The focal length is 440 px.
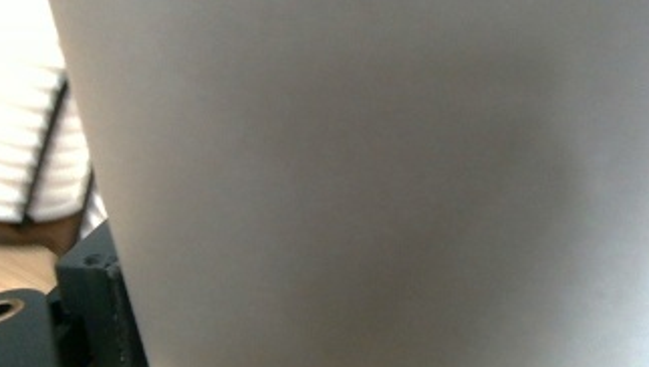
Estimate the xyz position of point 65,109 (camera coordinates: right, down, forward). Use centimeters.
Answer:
(-15.0, -4.3, 25.5)

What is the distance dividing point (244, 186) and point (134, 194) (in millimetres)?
16

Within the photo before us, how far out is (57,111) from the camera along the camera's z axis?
25.2 cm

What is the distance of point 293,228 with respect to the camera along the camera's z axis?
1.95 inches

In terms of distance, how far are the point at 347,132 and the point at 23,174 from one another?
289mm

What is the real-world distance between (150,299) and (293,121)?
3.7 cm

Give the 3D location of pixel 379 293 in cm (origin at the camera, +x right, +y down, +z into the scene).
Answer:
(0.7, 1.3, 5.2)

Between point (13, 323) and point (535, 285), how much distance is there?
0.233 ft

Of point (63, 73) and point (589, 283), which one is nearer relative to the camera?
point (589, 283)

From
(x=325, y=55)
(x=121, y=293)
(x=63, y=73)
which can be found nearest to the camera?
(x=325, y=55)

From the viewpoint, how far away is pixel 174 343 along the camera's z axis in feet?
0.214

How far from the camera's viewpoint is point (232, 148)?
46 mm

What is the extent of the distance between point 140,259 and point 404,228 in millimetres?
36

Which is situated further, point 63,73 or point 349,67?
point 63,73

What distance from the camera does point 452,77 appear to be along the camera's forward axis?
40 millimetres

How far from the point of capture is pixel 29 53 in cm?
23.3

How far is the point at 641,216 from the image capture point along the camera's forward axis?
0.048m

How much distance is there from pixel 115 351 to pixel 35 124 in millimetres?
232

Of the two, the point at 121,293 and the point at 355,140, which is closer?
the point at 355,140

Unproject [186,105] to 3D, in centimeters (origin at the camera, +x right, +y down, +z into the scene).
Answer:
(-1.4, -0.8, 4.6)

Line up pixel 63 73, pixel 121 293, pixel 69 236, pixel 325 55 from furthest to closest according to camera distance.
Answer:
pixel 69 236
pixel 63 73
pixel 121 293
pixel 325 55

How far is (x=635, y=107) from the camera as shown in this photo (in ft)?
0.137

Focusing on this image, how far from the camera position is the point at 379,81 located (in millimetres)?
41
